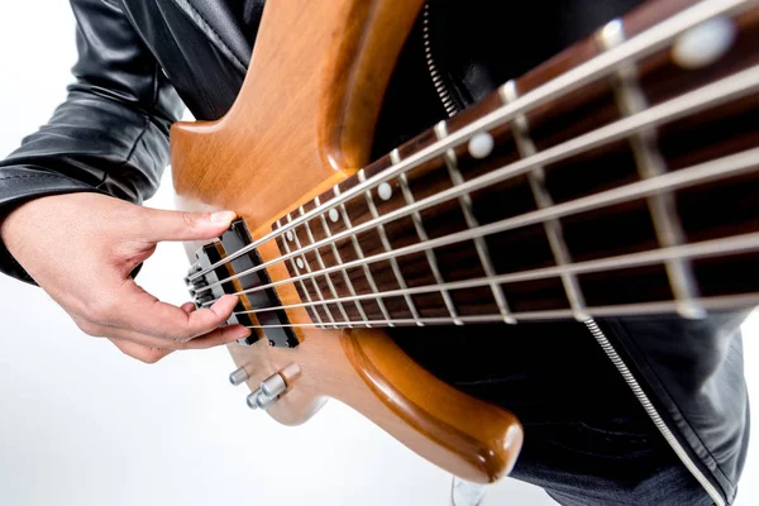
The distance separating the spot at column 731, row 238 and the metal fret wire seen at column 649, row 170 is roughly 15 mm.
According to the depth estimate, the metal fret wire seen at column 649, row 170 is 72 mm from the camera.
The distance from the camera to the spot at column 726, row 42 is 62 mm.
